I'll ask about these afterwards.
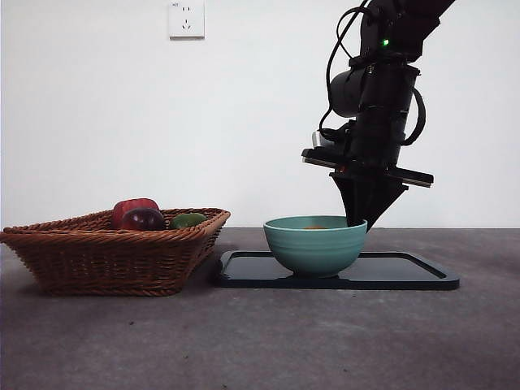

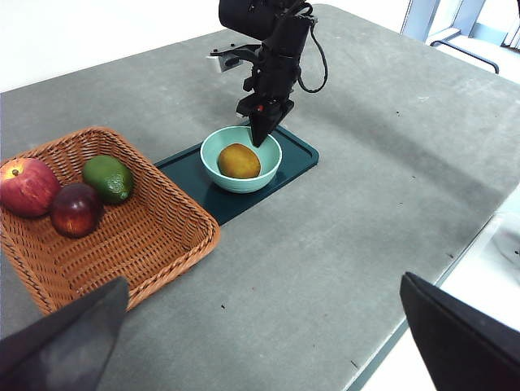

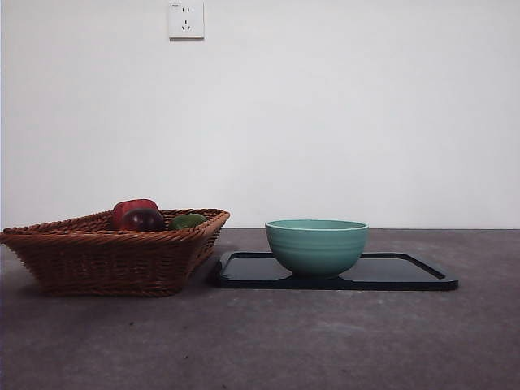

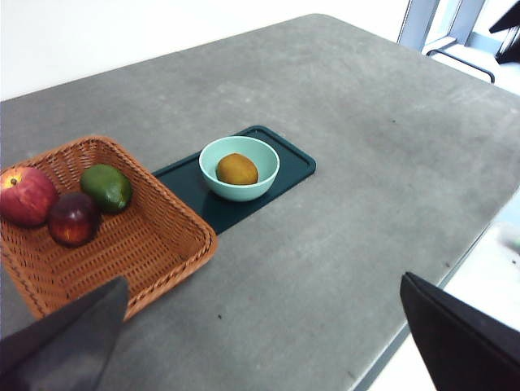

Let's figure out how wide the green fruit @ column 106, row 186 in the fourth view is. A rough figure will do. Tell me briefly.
I'd say 5 centimetres.
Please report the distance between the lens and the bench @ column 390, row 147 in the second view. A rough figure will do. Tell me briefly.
Around 68 centimetres.
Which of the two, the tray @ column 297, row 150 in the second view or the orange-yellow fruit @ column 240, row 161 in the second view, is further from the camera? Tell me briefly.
The tray is further away.
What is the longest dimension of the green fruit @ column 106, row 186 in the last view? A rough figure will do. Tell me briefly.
That's around 7 centimetres.
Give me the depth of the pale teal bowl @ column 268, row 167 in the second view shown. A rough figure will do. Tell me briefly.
58 centimetres from the camera.
